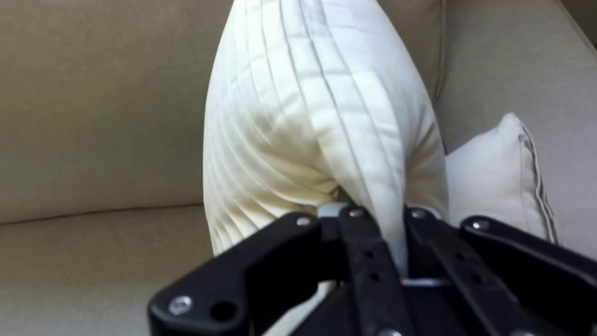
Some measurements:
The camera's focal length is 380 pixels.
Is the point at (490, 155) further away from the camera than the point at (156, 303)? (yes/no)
Yes.

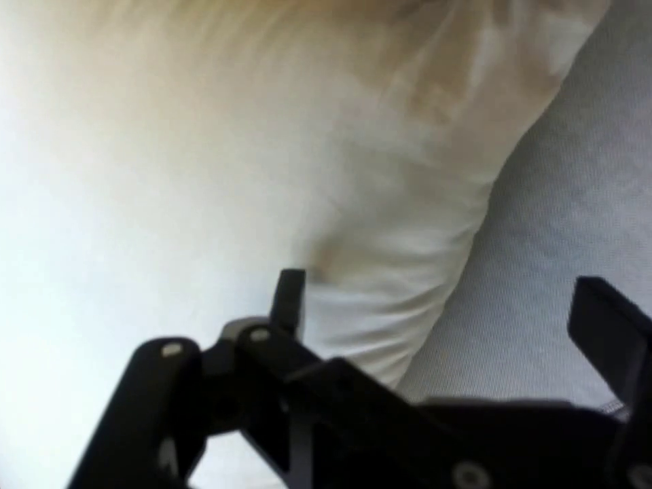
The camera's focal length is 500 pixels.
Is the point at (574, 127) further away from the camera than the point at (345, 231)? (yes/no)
Yes.

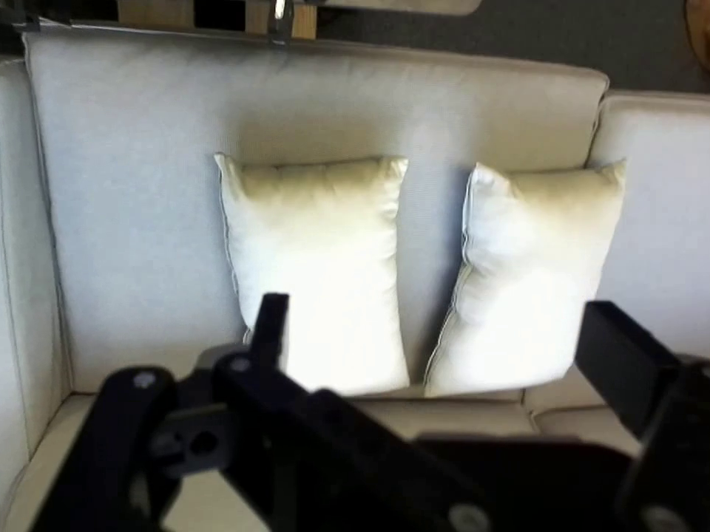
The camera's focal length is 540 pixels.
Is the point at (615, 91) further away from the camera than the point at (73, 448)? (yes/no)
Yes.

